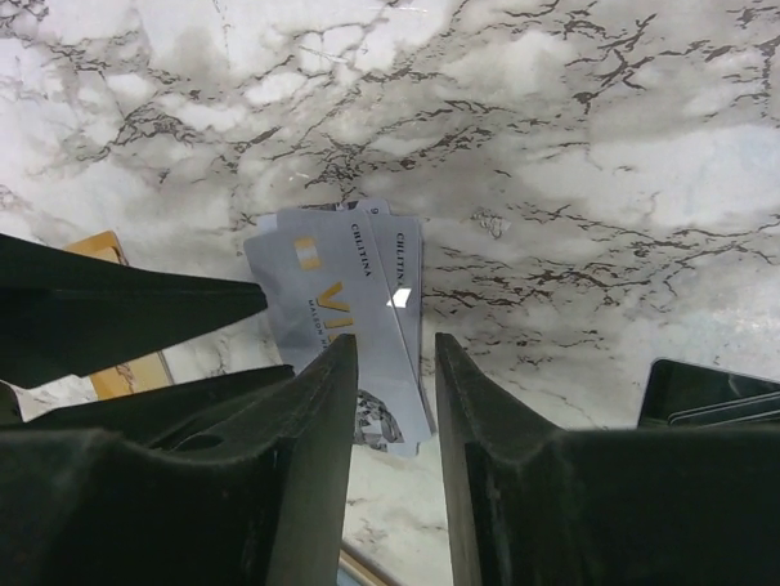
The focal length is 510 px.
Is the black card at pixel (721, 394) sitting left or right of the fingertips? Tell me briefly. From the hand's current position, the black card at pixel (721, 394) is to the right.
